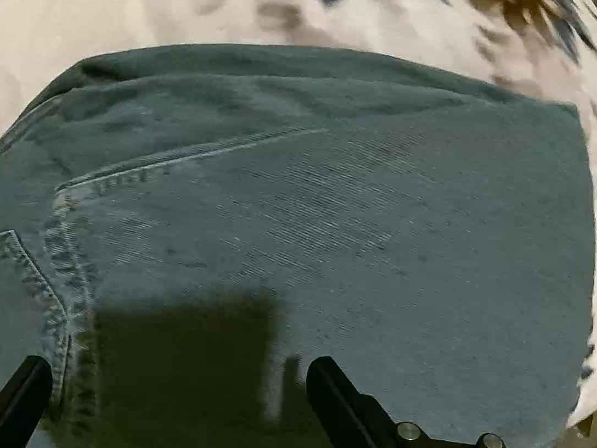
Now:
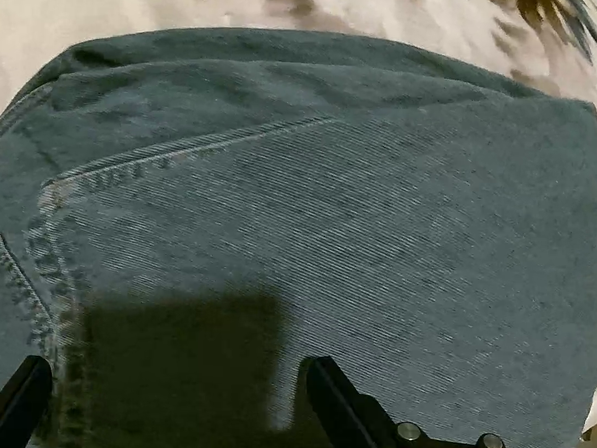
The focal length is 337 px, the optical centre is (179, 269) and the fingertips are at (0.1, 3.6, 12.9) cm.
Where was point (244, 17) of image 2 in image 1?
[238, 31]
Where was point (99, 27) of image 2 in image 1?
[103, 39]
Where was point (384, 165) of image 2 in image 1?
[361, 170]
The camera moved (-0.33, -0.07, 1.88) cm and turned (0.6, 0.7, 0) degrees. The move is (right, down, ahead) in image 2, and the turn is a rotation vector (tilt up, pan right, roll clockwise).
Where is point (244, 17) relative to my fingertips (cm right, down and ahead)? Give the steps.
Same point in image 1: (238, 31)
Lens distortion: too large to triangulate
Depth by eye ≈ 14.6 cm
Right of the camera ≈ 3.6 cm
Down from the camera ≈ -14.0 cm
Offset = (right, down, depth) - fingertips = (3.6, -14.0, 14.6) - (0.1, 3.6, 12.9) = (3.5, -17.6, 1.7) cm
If I closed now, would that point be between the fingertips? no
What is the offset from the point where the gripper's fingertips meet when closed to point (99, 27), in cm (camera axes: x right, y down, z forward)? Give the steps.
Same point in image 1: (103, 39)
Lens distortion: too large to triangulate
Depth by eye ≈ 17.2 cm
Right of the camera ≈ -5.2 cm
Down from the camera ≈ -15.6 cm
Offset = (right, down, depth) - fingertips = (-5.2, -15.6, 17.2) - (0.1, 3.6, 12.9) = (-5.3, -19.2, 4.3) cm
If I closed now, would that point be between the fingertips? no
